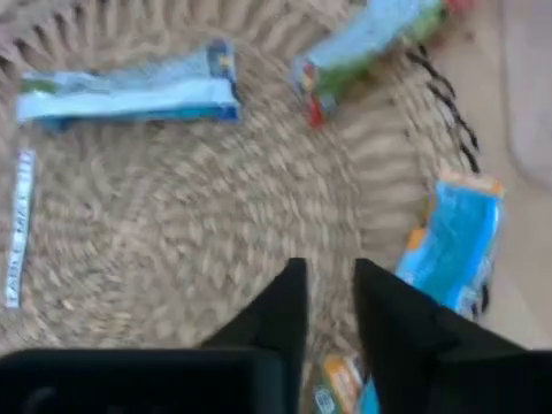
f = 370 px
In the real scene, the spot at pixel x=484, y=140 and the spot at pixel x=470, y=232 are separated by 5.8 centimetres, point to point.
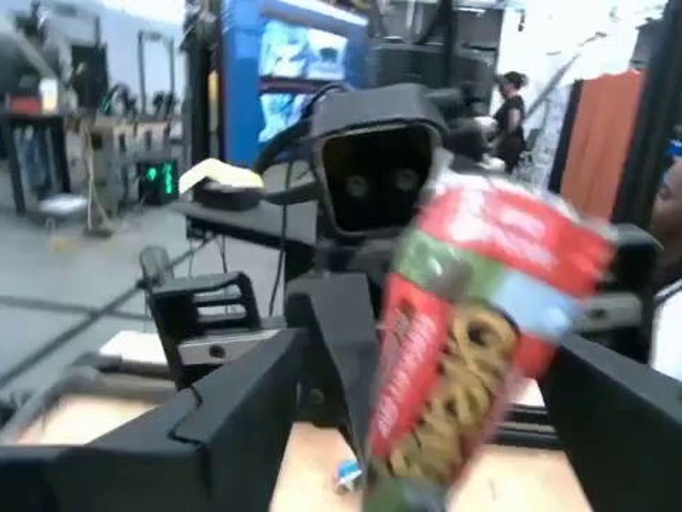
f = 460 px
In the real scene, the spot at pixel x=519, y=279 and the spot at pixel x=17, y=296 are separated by 347.2 centimetres, point to point.
